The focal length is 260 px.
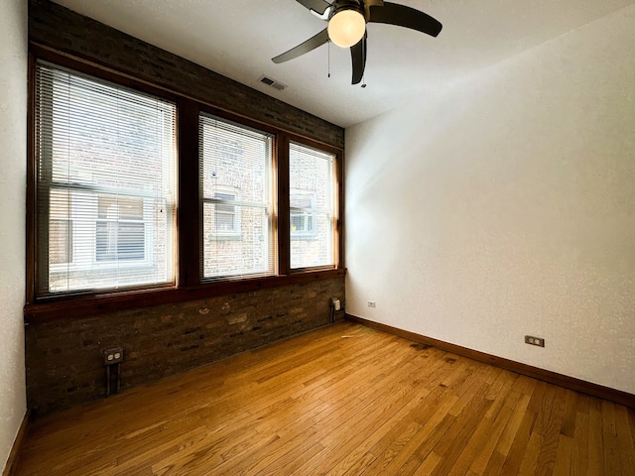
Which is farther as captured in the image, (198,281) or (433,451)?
(198,281)

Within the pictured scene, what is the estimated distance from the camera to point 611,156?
2184 mm

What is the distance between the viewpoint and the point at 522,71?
2.63m

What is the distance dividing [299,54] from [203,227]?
6.22 ft

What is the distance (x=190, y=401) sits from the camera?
7.25ft

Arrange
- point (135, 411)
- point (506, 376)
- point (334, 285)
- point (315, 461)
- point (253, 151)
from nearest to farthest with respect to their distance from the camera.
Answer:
point (315, 461)
point (135, 411)
point (506, 376)
point (253, 151)
point (334, 285)

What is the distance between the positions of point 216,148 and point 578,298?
3.84m

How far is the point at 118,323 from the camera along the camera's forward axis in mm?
2307

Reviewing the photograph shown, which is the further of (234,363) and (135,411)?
(234,363)

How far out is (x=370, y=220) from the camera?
13.2 feet

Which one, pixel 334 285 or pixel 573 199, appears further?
pixel 334 285

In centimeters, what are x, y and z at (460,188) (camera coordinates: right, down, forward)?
(167, -57, 307)

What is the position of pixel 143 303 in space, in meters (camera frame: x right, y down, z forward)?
(-1.58, 0.60, 2.40)

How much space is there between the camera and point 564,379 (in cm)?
241

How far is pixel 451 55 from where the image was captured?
263 centimetres

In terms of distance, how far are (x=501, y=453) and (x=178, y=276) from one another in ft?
9.51

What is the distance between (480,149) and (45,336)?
434cm

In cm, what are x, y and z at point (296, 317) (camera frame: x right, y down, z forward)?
(-30, 111, 367)

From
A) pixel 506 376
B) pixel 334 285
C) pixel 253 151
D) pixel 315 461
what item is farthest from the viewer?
pixel 334 285

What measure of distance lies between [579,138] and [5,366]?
4447mm

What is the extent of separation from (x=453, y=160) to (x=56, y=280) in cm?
402

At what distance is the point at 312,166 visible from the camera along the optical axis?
403cm

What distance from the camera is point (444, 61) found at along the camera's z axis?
2.74m
